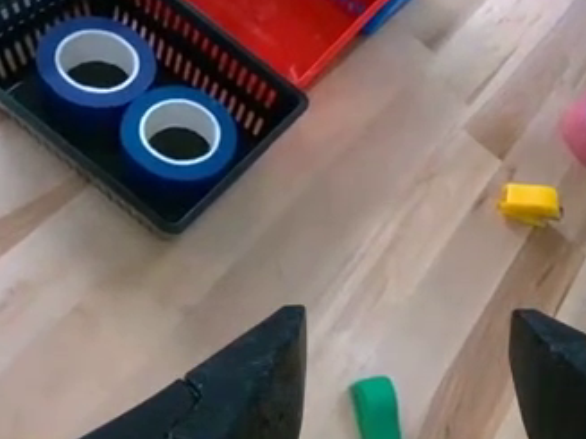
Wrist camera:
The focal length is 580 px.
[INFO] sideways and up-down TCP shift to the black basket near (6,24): left 19.6 cm; up 6.1 cm
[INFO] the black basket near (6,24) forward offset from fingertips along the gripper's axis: 22.6 cm
